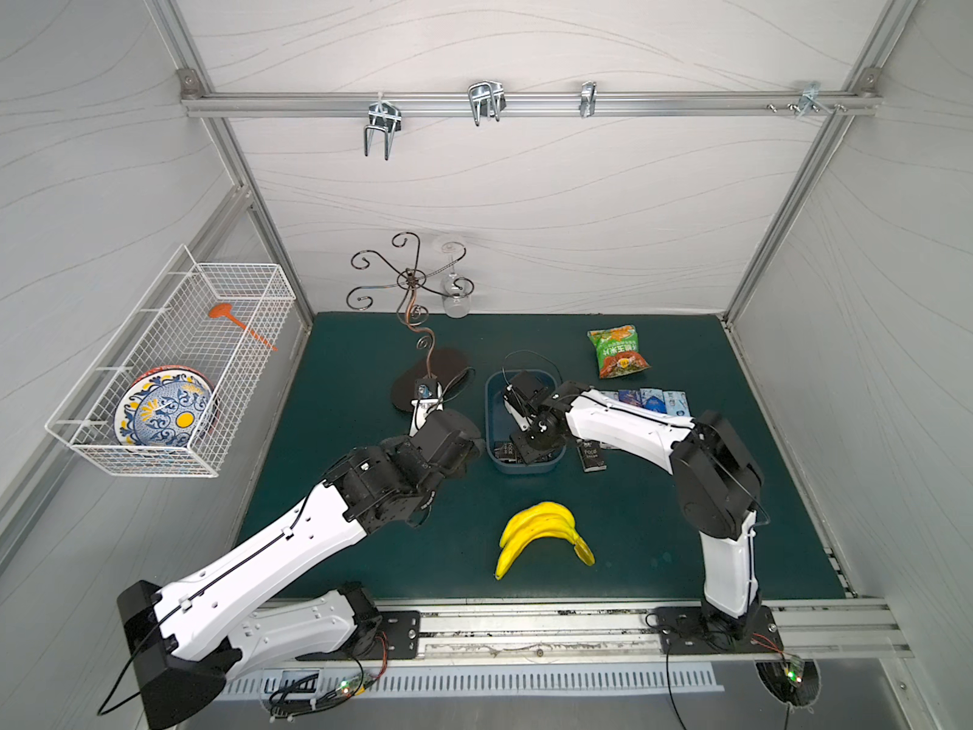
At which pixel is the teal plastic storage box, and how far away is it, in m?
(500, 424), 1.012 m
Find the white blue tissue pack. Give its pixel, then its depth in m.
(676, 402), 1.026 m
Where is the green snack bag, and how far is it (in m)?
(618, 351), 1.097 m
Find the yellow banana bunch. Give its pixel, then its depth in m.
(553, 520), 0.822 m
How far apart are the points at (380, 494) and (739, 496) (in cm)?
41.1
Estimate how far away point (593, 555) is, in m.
0.80
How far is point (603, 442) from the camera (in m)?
0.63
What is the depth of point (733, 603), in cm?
62.2
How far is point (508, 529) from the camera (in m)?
0.82
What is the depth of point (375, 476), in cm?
47.9
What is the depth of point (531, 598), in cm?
80.1
